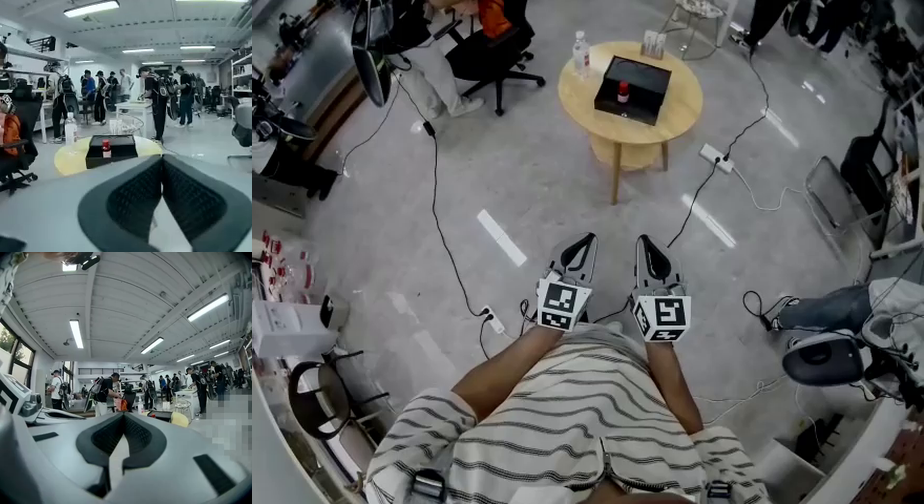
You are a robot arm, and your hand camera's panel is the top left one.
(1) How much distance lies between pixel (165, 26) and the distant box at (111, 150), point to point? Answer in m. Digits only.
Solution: 3.722
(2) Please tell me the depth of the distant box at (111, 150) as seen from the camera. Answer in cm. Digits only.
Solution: 80.9
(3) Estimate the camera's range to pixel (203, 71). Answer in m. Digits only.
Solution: 4.356
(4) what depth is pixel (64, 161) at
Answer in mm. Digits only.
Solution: 772
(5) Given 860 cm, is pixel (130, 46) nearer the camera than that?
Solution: yes
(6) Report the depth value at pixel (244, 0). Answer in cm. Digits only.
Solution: 117.7
